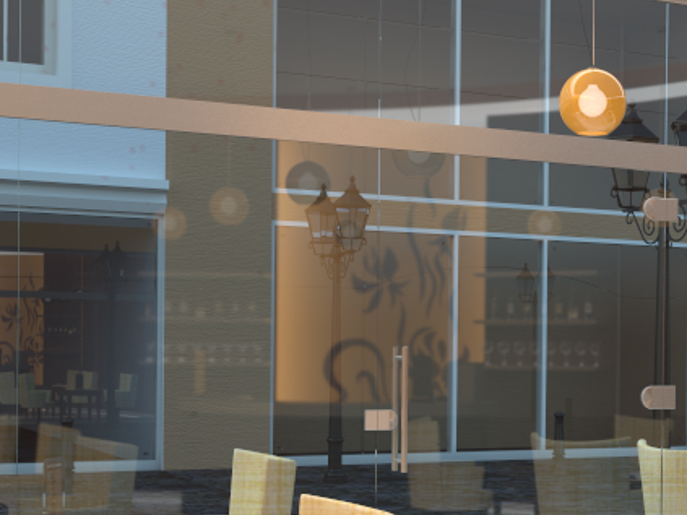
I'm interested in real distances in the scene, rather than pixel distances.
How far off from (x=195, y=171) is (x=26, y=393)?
1.23 metres

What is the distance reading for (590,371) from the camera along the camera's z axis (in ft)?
24.1

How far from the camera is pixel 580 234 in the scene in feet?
24.1

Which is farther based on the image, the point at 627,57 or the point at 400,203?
the point at 627,57

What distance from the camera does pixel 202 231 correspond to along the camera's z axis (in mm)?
6646

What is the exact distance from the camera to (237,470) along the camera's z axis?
664cm

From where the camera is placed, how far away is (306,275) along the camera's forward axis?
681 cm

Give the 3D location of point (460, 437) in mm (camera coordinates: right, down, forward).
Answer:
(572, 887, 7050)

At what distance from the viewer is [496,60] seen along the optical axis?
7231 mm

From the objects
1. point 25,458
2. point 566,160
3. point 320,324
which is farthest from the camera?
point 566,160

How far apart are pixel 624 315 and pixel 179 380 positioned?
2368 mm

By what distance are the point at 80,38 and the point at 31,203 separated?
0.75 meters

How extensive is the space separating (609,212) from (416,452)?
1639 mm

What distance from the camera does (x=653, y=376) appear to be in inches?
294

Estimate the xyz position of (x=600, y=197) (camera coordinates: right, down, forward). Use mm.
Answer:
(1326, -315, 7411)

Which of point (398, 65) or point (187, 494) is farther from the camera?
point (398, 65)

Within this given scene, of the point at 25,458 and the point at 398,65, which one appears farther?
the point at 398,65

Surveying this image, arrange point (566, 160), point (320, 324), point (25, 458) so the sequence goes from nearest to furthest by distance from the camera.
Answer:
1. point (25, 458)
2. point (320, 324)
3. point (566, 160)

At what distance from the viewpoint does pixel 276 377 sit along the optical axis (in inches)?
265

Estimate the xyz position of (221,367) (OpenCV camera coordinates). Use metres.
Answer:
(-0.55, 0.50, 6.64)

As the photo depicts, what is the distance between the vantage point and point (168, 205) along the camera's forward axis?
660 centimetres

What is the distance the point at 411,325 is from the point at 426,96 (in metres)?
1.11

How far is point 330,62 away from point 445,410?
1.75 metres
